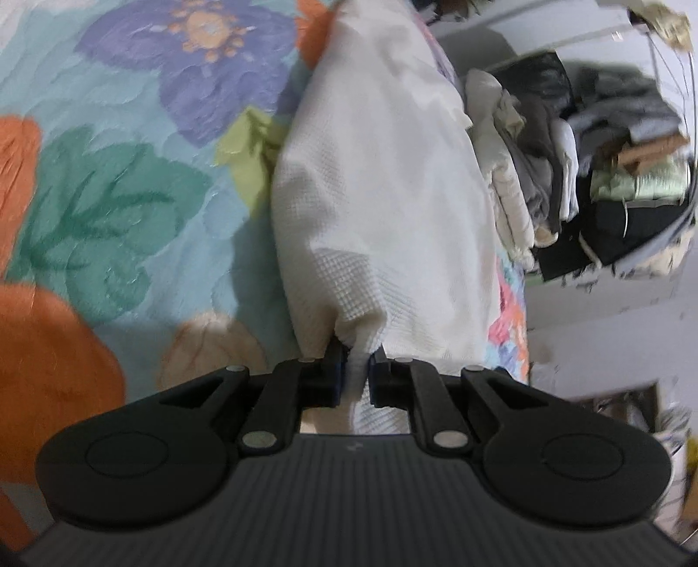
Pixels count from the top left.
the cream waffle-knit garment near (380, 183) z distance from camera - 8.2 inches
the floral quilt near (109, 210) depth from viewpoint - 3.7 inches
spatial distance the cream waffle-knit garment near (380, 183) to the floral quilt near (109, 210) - 6.3 inches
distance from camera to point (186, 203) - 4.9 inches
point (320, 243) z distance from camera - 5.9 inches
